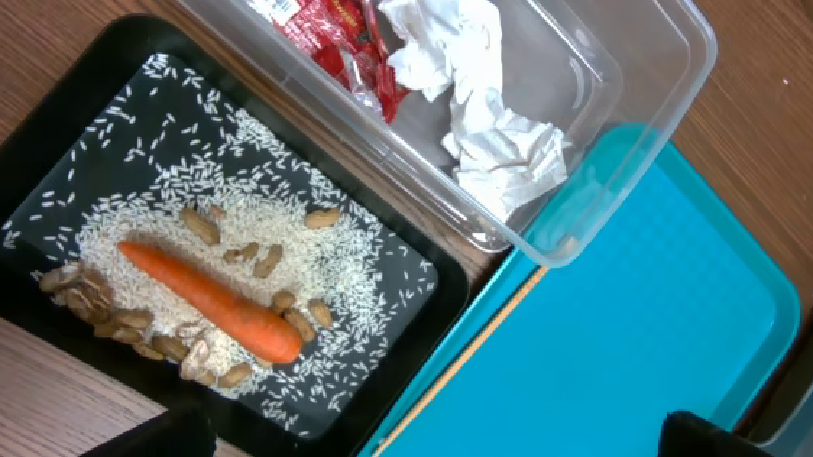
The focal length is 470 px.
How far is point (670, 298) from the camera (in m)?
0.434
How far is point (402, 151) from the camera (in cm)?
26.6
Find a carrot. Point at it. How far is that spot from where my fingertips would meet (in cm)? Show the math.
Where the fingertips would meet: pixel (432, 427), depth: about 9.5 cm
Carrot: pixel (256, 327), depth: about 30.7 cm
Forward = object depth - fingertip depth = 30.7 - 9.5 = 21.2 cm
Right of the fingertips: about -11.7 cm
Down from the fingertips: about 0.9 cm
Distance = sqrt(forward^2 + right^2 + down^2) = sqrt(21.2^2 + (-11.7)^2 + 0.9^2) = 24.2 cm
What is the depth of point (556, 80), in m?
0.372
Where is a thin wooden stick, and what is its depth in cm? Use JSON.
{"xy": [424, 399], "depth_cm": 37.4}
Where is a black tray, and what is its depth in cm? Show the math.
Position in the image: (138, 36)
Edges: (24, 122), (379, 417)
Size in pixels = sqrt((379 - 24)^2 + (417 - 122)^2) = 462 px
Physical size: about 28.8 cm
Distance from the camera = focal length * physical size / size in pixels = 470 * 28.8 / 462 = 29.3 cm
